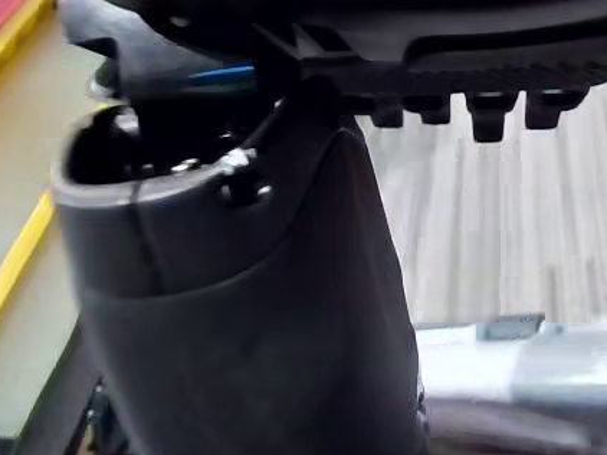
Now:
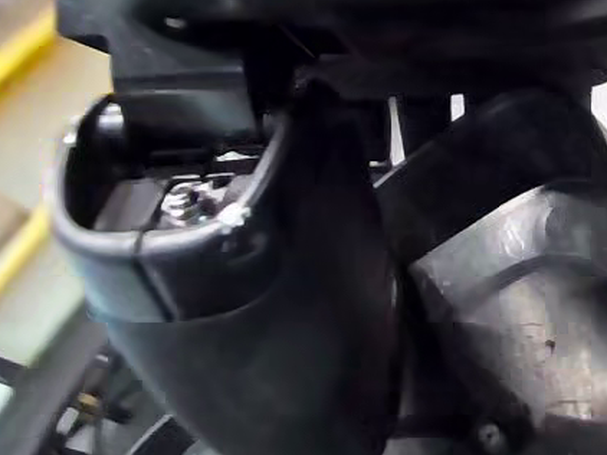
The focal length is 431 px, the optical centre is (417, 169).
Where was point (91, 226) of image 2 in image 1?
on the gripper
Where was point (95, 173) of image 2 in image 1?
on the gripper
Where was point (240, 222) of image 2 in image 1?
moved
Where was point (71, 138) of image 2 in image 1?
on the gripper
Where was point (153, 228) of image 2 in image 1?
on the gripper
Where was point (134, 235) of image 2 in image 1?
on the gripper
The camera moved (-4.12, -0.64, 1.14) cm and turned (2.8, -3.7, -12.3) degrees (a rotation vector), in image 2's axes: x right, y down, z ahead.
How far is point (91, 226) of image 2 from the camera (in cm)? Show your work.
Same point in image 1: it moves with the camera, so can't triangulate
Estimated depth ≈ 5.0 cm
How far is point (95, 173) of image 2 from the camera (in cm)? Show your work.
Same point in image 1: it moves with the camera, so can't triangulate
Estimated depth ≈ 5.5 cm
